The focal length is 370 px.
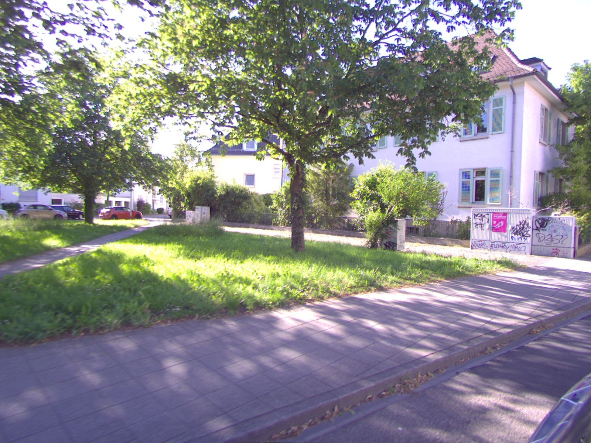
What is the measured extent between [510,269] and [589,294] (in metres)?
2.30

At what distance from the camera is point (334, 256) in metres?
9.90

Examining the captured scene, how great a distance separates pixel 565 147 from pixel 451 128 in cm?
560

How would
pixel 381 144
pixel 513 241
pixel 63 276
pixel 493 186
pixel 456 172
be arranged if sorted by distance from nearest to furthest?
pixel 63 276 < pixel 513 241 < pixel 493 186 < pixel 456 172 < pixel 381 144

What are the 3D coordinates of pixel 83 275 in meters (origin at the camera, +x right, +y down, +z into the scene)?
(-3.70, 0.90, 6.23)

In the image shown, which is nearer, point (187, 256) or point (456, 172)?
point (187, 256)

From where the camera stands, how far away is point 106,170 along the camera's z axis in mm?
22796

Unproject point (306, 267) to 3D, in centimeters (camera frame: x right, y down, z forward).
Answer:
(20, 86, 717)

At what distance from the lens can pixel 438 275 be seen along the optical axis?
26.4 feet

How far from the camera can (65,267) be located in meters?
6.35

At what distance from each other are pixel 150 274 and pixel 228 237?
9.24 m

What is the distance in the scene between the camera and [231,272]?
6.87 metres

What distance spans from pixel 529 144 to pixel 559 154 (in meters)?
5.77

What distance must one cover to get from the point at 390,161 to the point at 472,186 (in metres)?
4.93

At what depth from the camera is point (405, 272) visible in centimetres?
768

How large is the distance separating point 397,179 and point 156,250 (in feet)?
26.0

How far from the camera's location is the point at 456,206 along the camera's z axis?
19.7m

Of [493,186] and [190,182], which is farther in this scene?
[190,182]

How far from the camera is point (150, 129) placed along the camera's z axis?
1015 centimetres

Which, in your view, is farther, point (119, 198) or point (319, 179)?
point (119, 198)

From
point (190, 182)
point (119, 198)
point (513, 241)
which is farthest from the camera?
point (119, 198)

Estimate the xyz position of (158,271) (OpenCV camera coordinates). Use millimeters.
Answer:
(-2605, 919, 6857)

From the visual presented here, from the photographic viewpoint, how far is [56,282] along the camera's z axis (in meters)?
5.54
